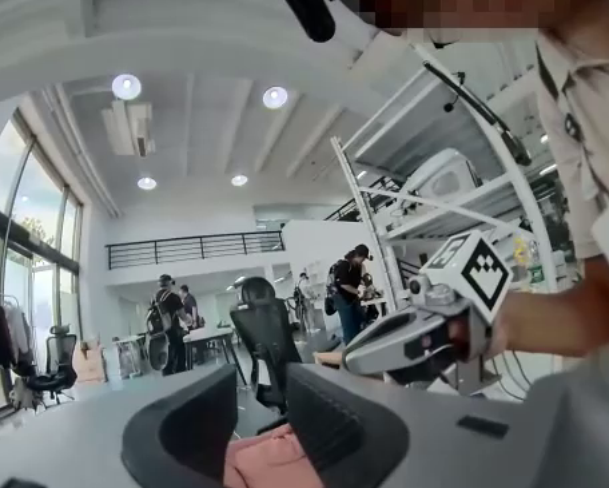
**Compare the depth of the spot at 416,318 and the spot at 437,333. Which is farther?
Options: the spot at 416,318 | the spot at 437,333**
the spot at 416,318

**closest to cam between the spot at 247,153 and the spot at 142,285?
Options: the spot at 247,153 | the spot at 142,285**
the spot at 142,285

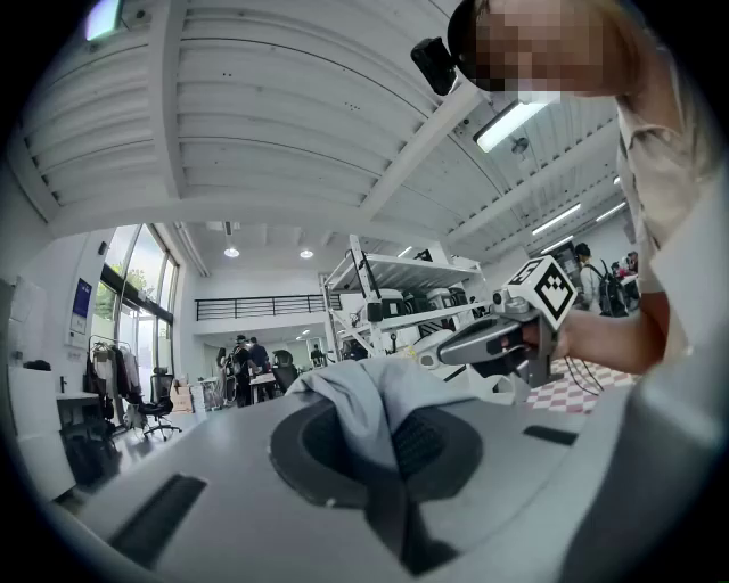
**Compare the depth of the spot at 214,304 and the spot at 399,150. Which is farther?
Options: the spot at 214,304 | the spot at 399,150**
the spot at 214,304

**closest to cam between the spot at 369,152 and the spot at 422,170?
Options: the spot at 369,152 | the spot at 422,170**
the spot at 369,152

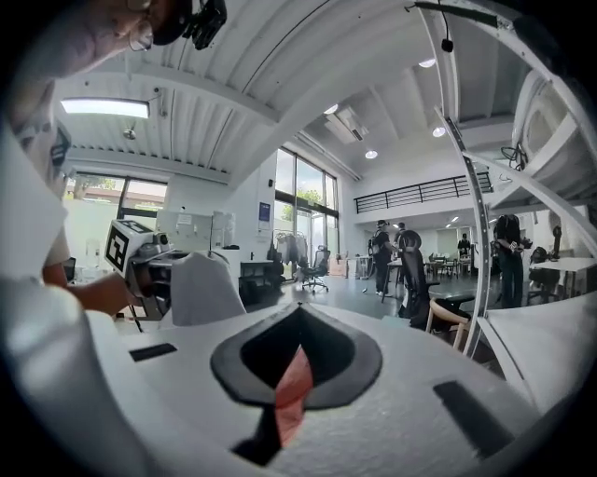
**Compare the depth of the spot at 320,132 and the spot at 415,300. Which is farther?
Options: the spot at 415,300 | the spot at 320,132**
the spot at 320,132

**closest to cam between the spot at 300,141 and the spot at 339,303?
Options: the spot at 300,141 | the spot at 339,303**
the spot at 339,303

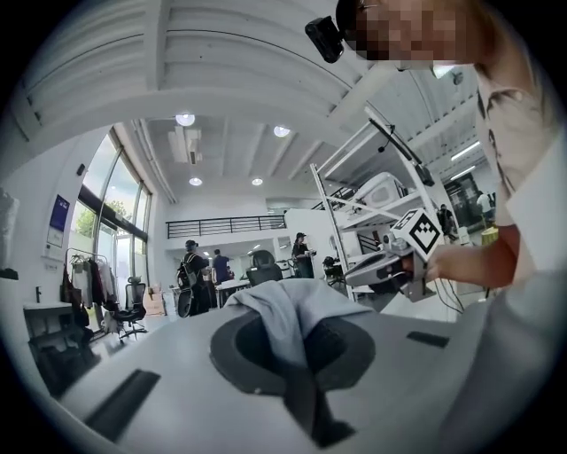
**Compare the depth of the spot at 346,237 and the spot at 207,203. Which is farther?
Options: the spot at 207,203 | the spot at 346,237**
the spot at 207,203

**closest to cam between the spot at 204,230 and the spot at 234,188?
Options: the spot at 204,230 | the spot at 234,188**
the spot at 204,230

